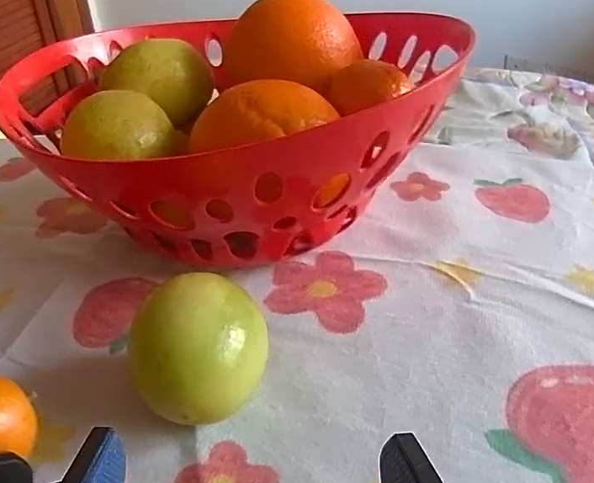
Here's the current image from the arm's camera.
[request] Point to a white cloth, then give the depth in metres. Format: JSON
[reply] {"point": [477, 352], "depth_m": 0.204}
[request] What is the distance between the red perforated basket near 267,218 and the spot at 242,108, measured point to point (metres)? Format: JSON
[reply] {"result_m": 0.052}
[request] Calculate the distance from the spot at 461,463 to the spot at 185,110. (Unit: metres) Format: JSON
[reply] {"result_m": 0.234}
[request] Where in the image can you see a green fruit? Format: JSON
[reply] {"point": [199, 346]}
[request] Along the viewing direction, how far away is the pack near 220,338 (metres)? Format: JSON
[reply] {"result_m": null}
